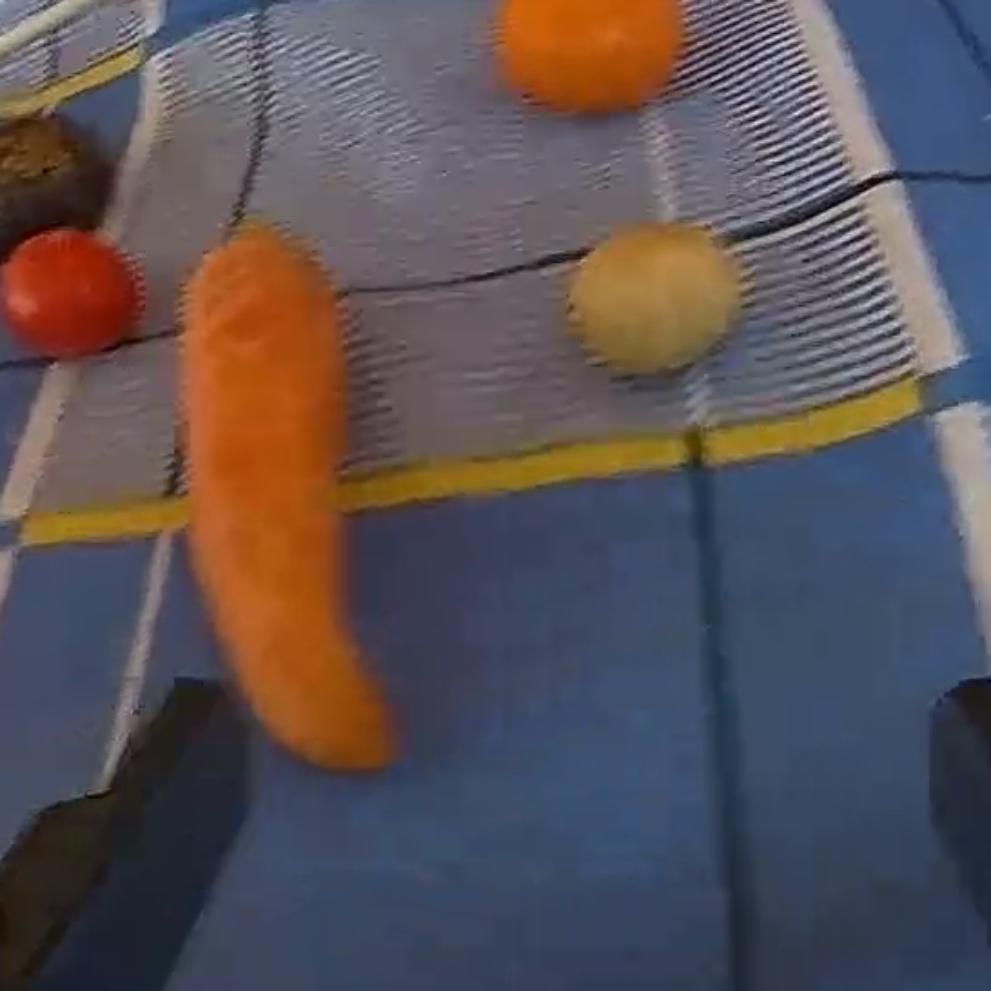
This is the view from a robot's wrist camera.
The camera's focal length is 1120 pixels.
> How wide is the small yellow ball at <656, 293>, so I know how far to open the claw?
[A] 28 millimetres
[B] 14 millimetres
A
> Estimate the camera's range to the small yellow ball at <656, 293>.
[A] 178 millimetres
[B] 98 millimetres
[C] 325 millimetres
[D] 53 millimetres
A
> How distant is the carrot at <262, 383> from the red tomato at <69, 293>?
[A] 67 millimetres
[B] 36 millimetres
A
